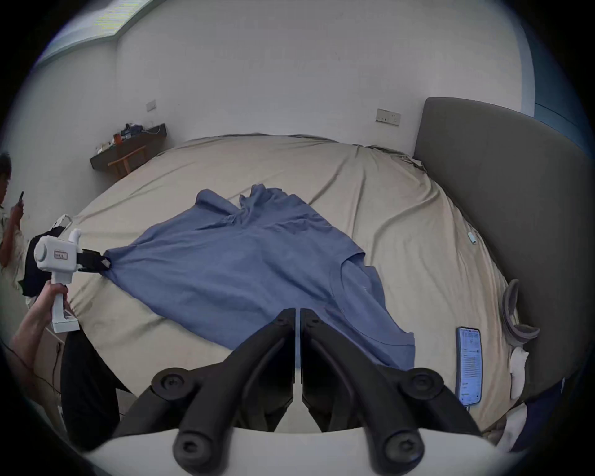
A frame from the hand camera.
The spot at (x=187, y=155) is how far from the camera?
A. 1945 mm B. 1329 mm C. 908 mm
C.
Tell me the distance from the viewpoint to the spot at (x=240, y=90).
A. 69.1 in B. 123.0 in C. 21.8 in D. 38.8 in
D.
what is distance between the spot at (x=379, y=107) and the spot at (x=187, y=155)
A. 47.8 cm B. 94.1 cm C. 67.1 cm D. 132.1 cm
D.
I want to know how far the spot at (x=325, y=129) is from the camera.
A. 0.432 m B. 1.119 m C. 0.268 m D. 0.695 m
B.
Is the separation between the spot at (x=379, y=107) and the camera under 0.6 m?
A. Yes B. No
B.
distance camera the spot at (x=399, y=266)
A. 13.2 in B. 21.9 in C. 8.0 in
A.
